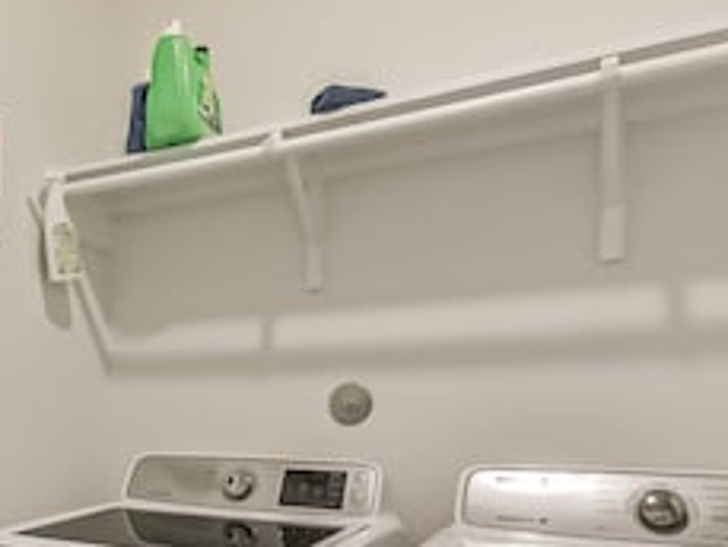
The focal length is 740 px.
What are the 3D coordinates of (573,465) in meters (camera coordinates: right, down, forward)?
(0.39, 0.40, 1.65)

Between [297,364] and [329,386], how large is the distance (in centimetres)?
10

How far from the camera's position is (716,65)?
155 cm

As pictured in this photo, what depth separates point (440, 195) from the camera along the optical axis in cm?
189

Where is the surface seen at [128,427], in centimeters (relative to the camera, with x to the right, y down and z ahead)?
(-66, 42, 196)

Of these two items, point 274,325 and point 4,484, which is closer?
point 4,484

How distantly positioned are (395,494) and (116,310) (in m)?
0.93

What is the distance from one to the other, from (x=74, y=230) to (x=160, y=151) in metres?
0.30

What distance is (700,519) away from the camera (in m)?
1.44

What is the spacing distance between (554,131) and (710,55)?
327 millimetres

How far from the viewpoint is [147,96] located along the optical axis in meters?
1.82

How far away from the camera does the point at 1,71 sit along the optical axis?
1707mm

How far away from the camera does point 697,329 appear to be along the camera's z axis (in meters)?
1.72

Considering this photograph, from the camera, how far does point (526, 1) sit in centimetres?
194

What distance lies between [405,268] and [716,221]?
1.87ft

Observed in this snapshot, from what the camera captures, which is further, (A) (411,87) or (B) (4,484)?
(A) (411,87)

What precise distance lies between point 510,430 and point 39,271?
3.81 ft

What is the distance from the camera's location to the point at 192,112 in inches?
69.4

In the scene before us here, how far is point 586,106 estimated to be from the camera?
5.79 feet

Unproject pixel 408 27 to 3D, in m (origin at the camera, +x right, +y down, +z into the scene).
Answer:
(0.05, -0.55, 2.00)
